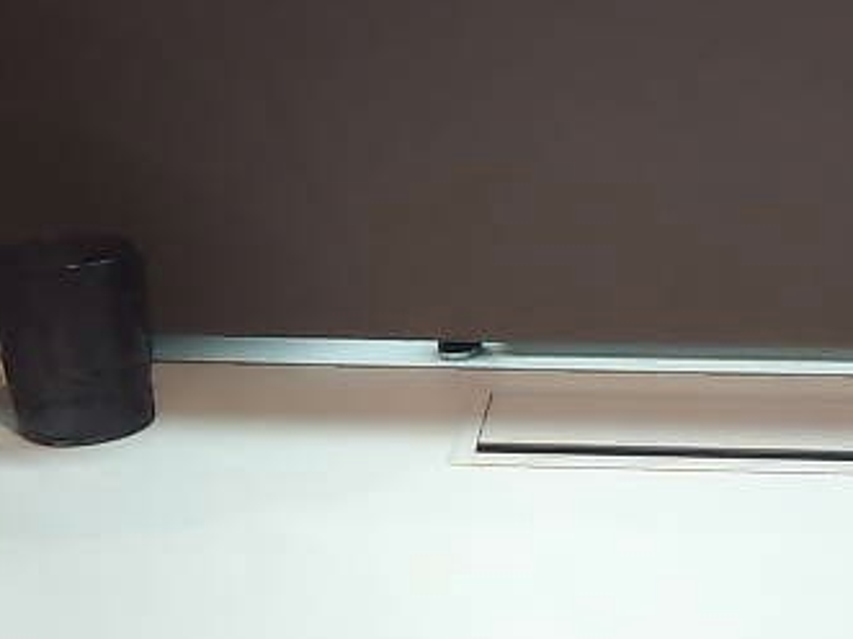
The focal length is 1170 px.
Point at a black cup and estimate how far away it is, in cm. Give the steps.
Location: (70, 341)
Edges: (59, 238), (85, 443)
Size in the image = √((85 - 59)² + (443 - 238)²) = 207 px
Actual size ≈ 11.1 cm
Distance from the camera = focal length × actual size / size in the image = 1170 × 11.1 / 207 = 62.7 cm
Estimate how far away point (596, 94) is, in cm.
67.1
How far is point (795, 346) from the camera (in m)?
0.732
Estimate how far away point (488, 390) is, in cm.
72.4
